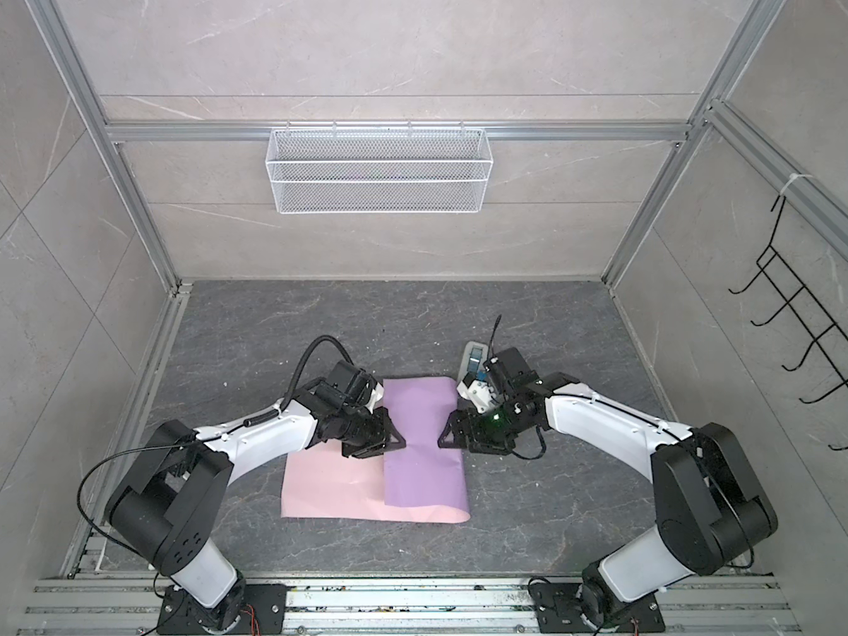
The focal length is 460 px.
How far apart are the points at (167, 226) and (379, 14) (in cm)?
69.0
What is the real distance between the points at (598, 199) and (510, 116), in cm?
32.1
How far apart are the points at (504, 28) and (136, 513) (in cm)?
90.6
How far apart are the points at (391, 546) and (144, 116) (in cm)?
95.1
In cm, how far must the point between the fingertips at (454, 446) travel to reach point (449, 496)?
10.4
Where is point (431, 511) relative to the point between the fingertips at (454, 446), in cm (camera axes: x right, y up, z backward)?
-4.8, -11.4, 2.7
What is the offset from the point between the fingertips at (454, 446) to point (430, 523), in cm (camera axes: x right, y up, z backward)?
-5.1, -13.1, 3.9
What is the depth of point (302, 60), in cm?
83.8
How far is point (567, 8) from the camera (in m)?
0.78
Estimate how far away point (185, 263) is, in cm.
121.9
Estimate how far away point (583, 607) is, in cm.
73.1
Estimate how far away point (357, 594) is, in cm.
77.4
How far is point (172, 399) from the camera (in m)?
1.01
